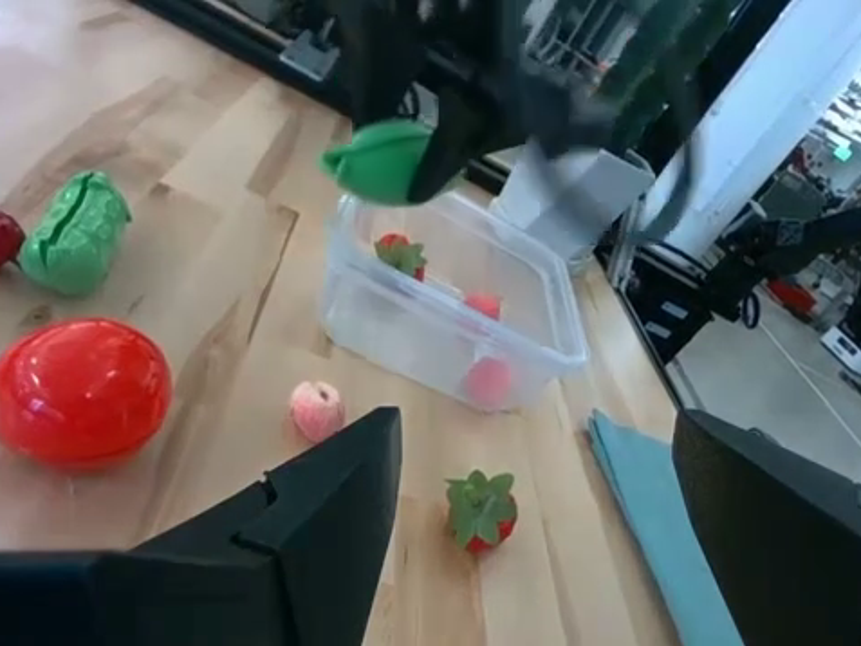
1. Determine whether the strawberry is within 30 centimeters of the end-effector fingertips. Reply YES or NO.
YES
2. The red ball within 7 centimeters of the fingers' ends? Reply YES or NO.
NO
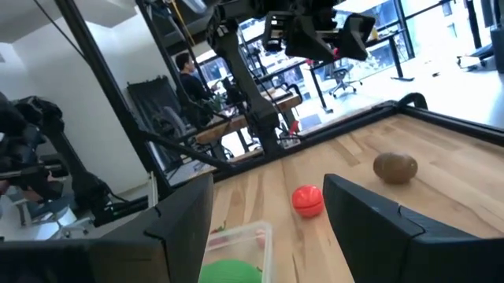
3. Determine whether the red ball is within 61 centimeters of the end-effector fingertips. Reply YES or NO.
YES
